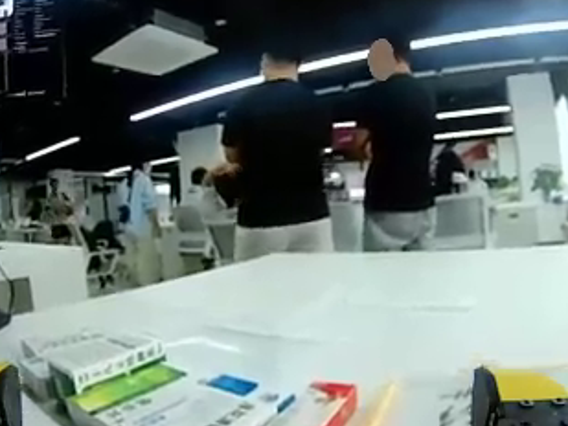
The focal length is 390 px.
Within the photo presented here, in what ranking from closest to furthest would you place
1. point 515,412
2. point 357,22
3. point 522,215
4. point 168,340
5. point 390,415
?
point 515,412 → point 390,415 → point 168,340 → point 522,215 → point 357,22

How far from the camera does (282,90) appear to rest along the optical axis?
1667mm

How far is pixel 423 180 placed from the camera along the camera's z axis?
1732mm

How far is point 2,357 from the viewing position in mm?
406

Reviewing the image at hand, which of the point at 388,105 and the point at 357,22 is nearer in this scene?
the point at 388,105

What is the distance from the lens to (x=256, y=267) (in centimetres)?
120.0

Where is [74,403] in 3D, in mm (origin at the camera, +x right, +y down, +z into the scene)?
(-174, 167, 271)

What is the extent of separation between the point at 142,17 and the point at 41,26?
8.599ft

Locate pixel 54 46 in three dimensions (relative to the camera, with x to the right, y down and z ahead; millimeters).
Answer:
(-570, -422, 793)

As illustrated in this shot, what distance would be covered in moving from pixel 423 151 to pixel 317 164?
0.511 metres

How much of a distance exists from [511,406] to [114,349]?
14.60 inches

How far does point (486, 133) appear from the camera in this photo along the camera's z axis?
5.179 m

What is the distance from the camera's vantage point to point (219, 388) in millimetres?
321

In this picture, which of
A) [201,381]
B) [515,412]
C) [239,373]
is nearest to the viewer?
[515,412]

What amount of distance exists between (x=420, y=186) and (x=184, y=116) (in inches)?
163.26

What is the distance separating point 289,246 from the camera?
5.432 feet

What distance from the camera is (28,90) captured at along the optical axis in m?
0.815

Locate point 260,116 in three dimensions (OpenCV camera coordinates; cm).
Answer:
(-9.8, -41.3, 163.6)

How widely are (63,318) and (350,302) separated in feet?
1.776

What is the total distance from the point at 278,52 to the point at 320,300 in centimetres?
138.4

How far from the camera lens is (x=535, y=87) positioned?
4736mm

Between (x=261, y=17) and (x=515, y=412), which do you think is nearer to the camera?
(x=515, y=412)

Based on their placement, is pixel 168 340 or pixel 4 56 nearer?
pixel 168 340
